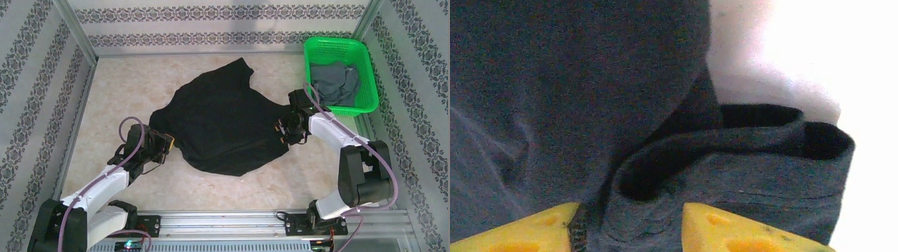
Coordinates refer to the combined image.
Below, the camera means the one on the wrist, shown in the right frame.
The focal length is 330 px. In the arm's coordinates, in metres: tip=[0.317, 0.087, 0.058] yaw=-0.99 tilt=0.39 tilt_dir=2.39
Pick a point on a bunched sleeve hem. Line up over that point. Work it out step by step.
Bunched sleeve hem: at (732, 157)
Going straight down, the gripper lands at: (659, 162)
Gap right in the picture ≈ 0.024 m
Gap up in the picture ≈ 0.007 m
Picture right, in the arm's axes = (cos(yaw), sin(yaw)) = (cos(-0.99), sin(-0.99)) = (0.549, -0.836)
Picture up, in the arm's axes = (-sin(yaw), cos(yaw)) = (0.836, 0.549)
Move = gap right × picture right + gap up × picture up = 0.024 × (0.549, -0.836) + 0.007 × (0.836, 0.549) = (0.019, -0.016) m
Goal = tip + move = (0.317, 0.087) + (0.019, -0.016) = (0.336, 0.071) m
Length of the move = √(0.019² + (-0.016)²) = 0.025 m
Lined up before the move (within 0.02 m)? 0.025 ≥ 0.02, so no
